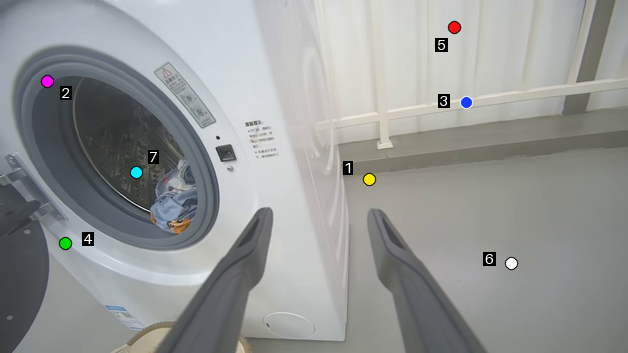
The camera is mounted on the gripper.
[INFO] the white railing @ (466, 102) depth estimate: 0.893 m
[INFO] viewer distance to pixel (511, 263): 0.552 m
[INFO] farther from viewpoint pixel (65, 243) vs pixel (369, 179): Pixel (369, 179)
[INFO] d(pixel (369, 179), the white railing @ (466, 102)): 0.460 m
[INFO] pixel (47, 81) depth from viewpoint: 0.297 m
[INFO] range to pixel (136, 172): 0.515 m
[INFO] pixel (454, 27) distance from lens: 0.794 m
